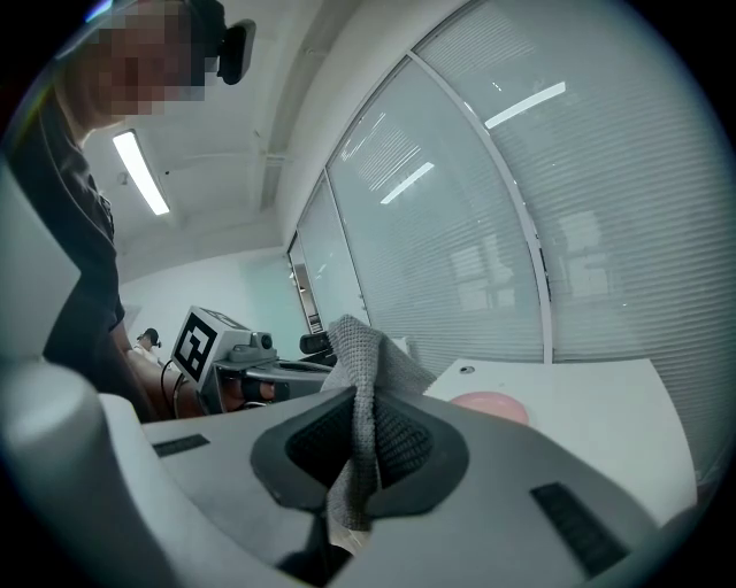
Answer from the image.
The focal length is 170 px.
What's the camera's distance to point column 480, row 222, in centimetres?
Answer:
It's roughly 56.3cm from the lens.
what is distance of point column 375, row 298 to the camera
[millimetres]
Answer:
About 1157mm from the camera.
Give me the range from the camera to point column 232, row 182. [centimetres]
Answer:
Maybe 181.0cm.
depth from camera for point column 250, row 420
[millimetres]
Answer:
The camera is 53mm from point column 250, row 420.
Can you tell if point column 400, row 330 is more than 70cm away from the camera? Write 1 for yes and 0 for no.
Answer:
1
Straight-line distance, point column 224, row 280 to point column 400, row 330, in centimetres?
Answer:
The distance is about 259.9cm.
